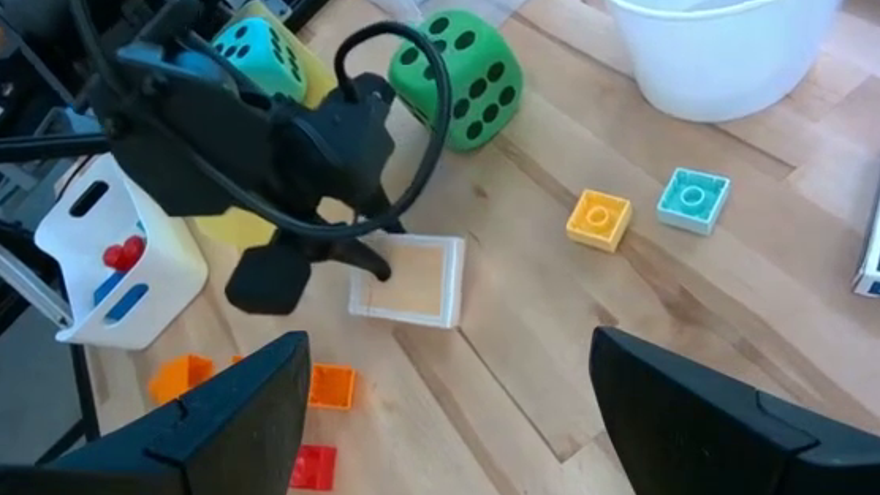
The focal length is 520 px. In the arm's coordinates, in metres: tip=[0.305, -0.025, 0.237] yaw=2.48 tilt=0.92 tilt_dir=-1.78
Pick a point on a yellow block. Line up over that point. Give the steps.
Yellow block: at (602, 212)
Going straight down, the gripper lands at: (641, 456)
Offset right in the picture ≈ 0.005 m, after correcting for the viewing angle (in raw pixels, the point is left of the landing spot)
Offset up in the picture ≈ 0.153 m
Picture right, in the arm's axes = (cos(yaw), sin(yaw)) = (cos(2.48), sin(2.48)) = (-0.789, 0.614)
Picture up, in the arm's axes = (-sin(yaw), cos(yaw)) = (-0.614, -0.789)
Move = offset right × picture right + offset up × picture up = 0.005 × (-0.789, 0.614) + 0.153 × (-0.614, -0.789) = (-0.098, -0.118) m
New position = tip + move = (0.305, -0.025) + (-0.098, -0.118) = (0.207, -0.143) m
Distance to move = √((-0.098)² + (-0.118)²) = 0.153 m
Lined up to begin with (within 0.02 m)? 0.153 ≥ 0.02, so no
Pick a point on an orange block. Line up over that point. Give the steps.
Orange block: at (184, 374)
Going straight down, the gripper lands at: (641, 456)
Offset right in the picture ≈ -0.360 m
Offset up in the picture ≈ 0.083 m
Picture right, in the arm's axes = (cos(yaw), sin(yaw)) = (cos(2.48), sin(2.48)) = (-0.789, 0.614)
Picture up, in the arm's axes = (-sin(yaw), cos(yaw)) = (-0.614, -0.789)
Move = offset right × picture right + offset up × picture up = -0.360 × (-0.789, 0.614) + 0.083 × (-0.614, -0.789) = (0.233, -0.287) m
New position = tip + move = (0.305, -0.025) + (0.233, -0.287) = (0.538, -0.312) m
Distance to move = √(0.233² + (-0.287)²) = 0.370 m
Lined up to begin with (within 0.02 m)? 0.370 ≥ 0.02, so no
